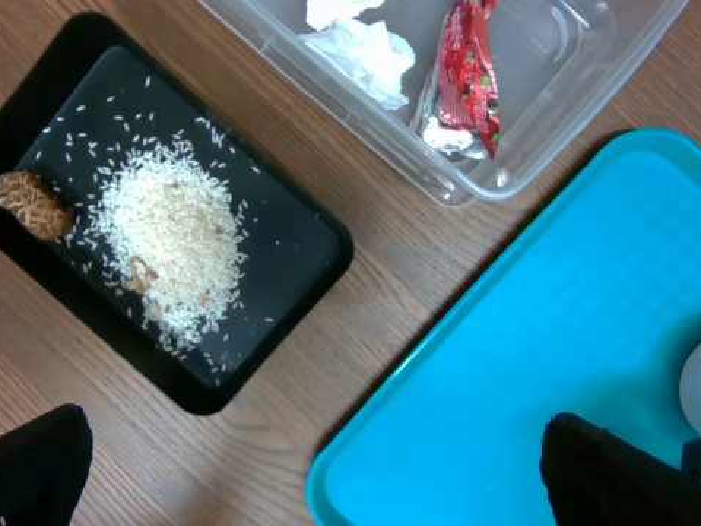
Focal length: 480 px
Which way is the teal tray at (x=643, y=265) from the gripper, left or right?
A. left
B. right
B. right
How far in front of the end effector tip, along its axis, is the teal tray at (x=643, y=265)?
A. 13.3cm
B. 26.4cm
B. 26.4cm
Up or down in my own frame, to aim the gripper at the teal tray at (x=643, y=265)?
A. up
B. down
B. down
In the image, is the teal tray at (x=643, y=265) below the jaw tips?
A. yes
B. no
B. no
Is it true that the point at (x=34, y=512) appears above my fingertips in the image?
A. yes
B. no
B. no
